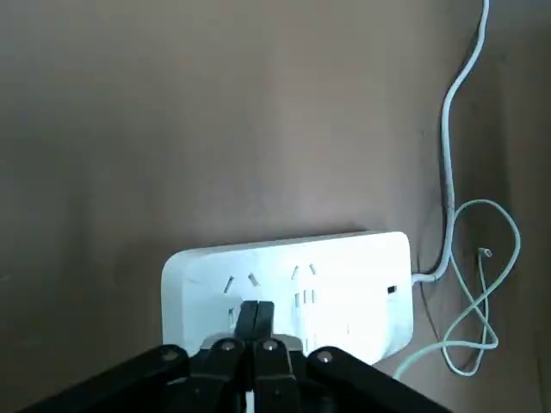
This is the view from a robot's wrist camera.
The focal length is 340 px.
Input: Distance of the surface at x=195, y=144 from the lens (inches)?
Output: 7.0
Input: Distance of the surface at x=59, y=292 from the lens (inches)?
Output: 5.3
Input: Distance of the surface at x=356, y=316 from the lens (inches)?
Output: 8.2
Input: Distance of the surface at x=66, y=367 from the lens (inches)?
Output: 5.3
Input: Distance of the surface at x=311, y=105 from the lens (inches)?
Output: 9.3
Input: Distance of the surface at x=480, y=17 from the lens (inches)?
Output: 18.2
